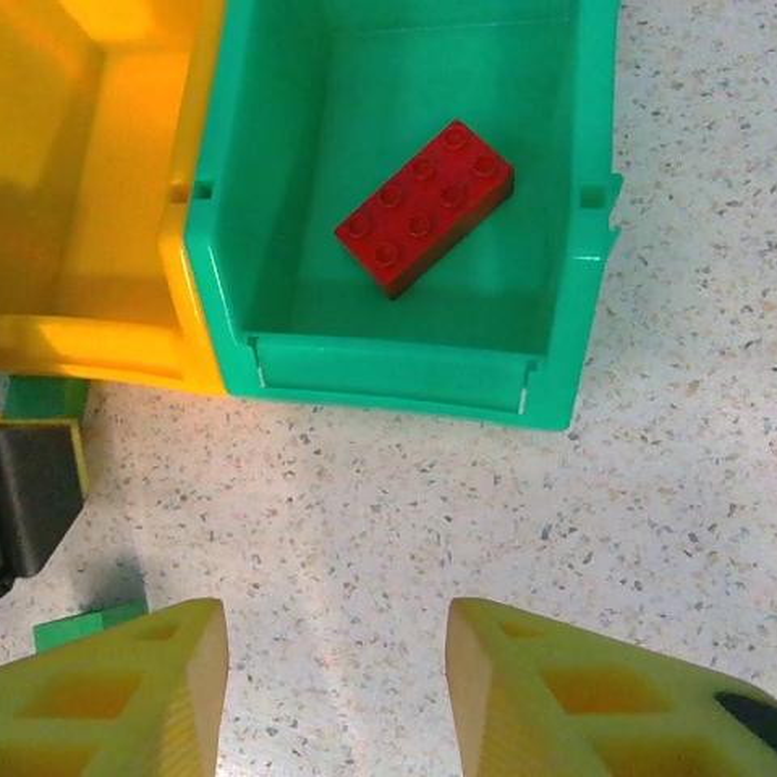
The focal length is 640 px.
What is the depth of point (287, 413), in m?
0.263
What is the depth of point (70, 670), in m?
0.070
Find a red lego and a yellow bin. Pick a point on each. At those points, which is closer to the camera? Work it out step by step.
Red lego: pixel (458, 178), depth ≈ 23.5 cm
Yellow bin: pixel (55, 161), depth ≈ 29.1 cm
Compare the depths: 23.5 < 29.1
Answer: red lego
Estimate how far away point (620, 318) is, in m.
0.232
